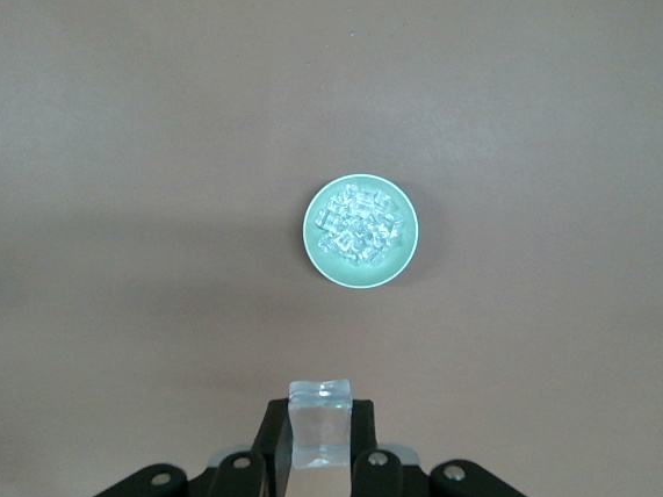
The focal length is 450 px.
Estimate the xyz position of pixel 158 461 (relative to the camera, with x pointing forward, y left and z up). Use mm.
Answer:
(653, 252, -311)

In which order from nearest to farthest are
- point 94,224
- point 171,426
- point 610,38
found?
point 610,38 < point 94,224 < point 171,426

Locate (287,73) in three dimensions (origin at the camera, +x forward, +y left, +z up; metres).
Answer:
(0.549, 0.053, 0.211)

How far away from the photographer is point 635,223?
553 millimetres

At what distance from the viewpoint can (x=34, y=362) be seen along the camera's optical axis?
635 mm

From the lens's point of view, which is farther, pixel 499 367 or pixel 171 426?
pixel 171 426

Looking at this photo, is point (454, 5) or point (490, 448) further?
point (490, 448)

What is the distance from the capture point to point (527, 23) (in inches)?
20.56

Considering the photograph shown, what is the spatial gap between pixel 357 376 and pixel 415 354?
0.085 meters

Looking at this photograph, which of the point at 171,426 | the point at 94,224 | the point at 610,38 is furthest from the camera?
the point at 171,426

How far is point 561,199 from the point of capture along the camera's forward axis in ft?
1.817

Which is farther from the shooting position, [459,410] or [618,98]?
[459,410]

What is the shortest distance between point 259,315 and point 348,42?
360mm

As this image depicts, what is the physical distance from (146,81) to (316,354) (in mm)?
407

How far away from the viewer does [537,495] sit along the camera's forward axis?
62.8 centimetres

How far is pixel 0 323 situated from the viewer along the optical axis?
62.7cm

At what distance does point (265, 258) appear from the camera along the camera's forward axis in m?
0.590

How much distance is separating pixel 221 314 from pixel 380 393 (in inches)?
9.54

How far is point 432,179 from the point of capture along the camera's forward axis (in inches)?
22.02

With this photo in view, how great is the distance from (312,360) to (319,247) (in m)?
0.163

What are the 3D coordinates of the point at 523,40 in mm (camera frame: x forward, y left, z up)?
(525, -227, 247)

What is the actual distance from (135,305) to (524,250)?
1.704 ft

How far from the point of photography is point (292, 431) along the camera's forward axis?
150 millimetres
